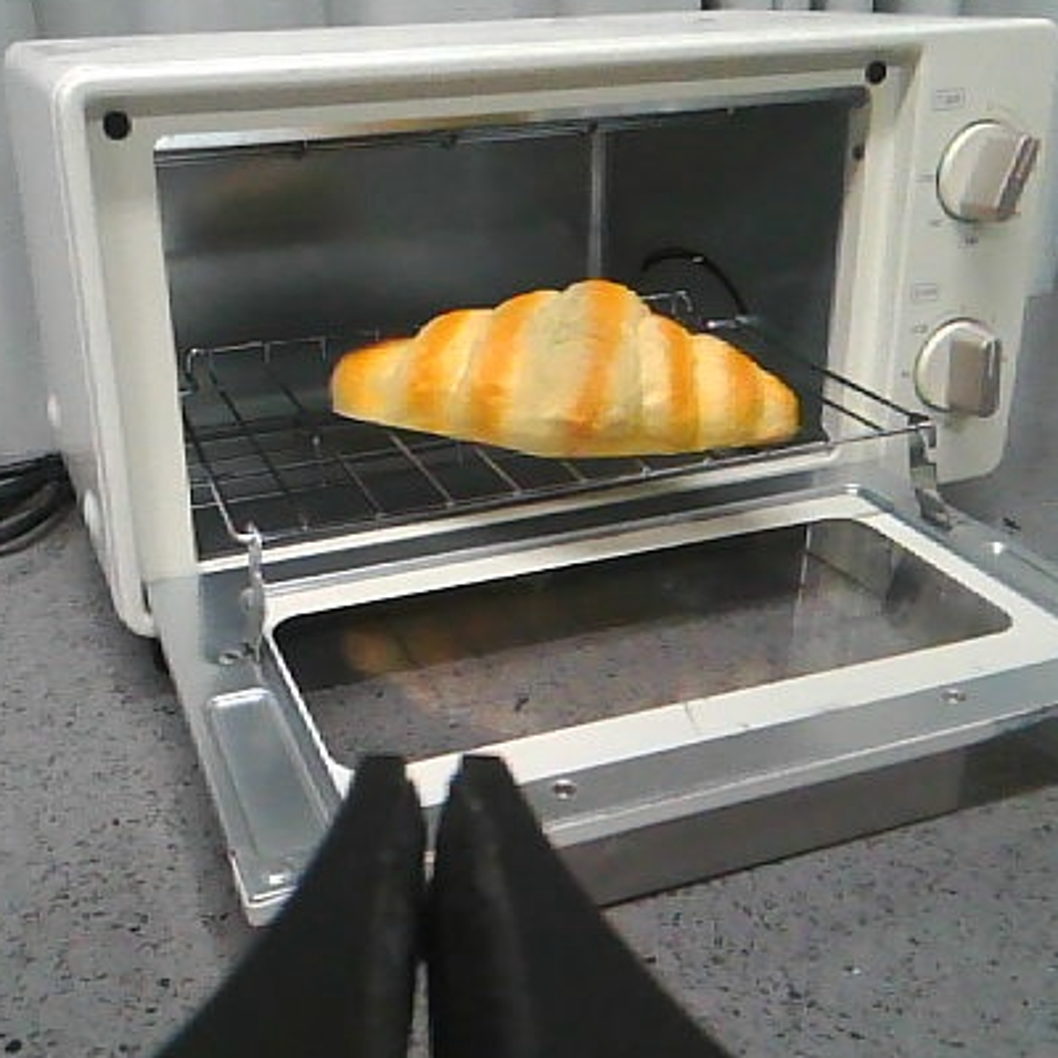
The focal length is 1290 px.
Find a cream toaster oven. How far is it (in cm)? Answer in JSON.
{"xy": [731, 657], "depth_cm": 44.4}
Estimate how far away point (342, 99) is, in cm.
39.0
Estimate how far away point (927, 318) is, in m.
0.493
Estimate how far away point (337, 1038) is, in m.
0.067
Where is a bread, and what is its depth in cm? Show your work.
Position in the image: (548, 374)
Endpoints: (337, 368), (763, 368)
Size in pixels = 763 - 337 = 426 px
Real size ≈ 14.3 cm
Depth = focal length · real size / size in pixels = 1290 · 14.3 / 426 = 43.3 cm
